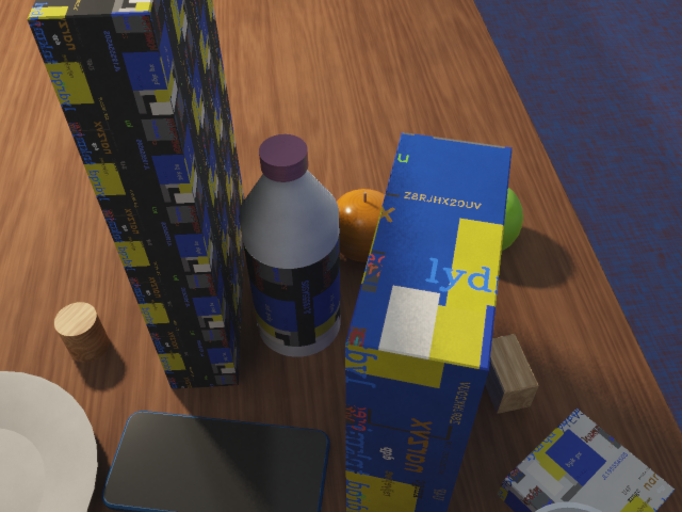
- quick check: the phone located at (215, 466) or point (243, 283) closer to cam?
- the phone located at (215, 466)
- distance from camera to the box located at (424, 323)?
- 30.7 centimetres
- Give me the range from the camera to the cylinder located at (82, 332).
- 51.6 centimetres
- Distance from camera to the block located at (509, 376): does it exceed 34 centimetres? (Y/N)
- Y
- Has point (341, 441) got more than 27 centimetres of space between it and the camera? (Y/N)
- Y
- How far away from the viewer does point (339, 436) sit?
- 50.0 centimetres
